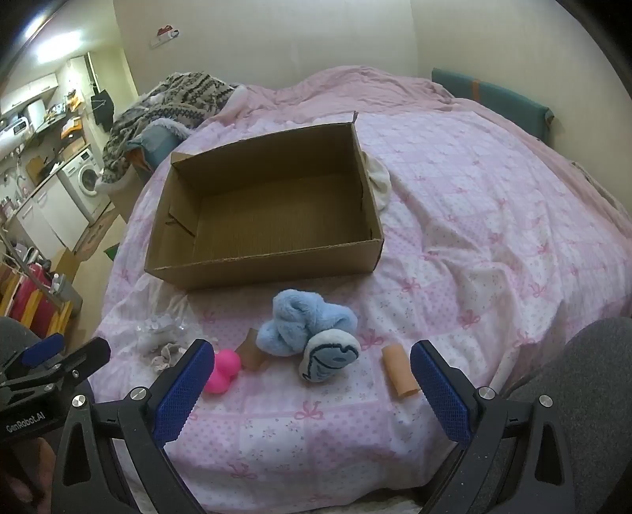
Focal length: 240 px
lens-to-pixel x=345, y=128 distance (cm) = 28.3
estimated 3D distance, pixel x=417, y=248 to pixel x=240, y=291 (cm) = 25.7
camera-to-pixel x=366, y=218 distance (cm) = 29.1
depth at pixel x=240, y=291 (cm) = 31.4
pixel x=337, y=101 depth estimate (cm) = 102.4
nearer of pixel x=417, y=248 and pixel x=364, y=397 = pixel x=364, y=397
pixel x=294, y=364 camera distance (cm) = 23.3
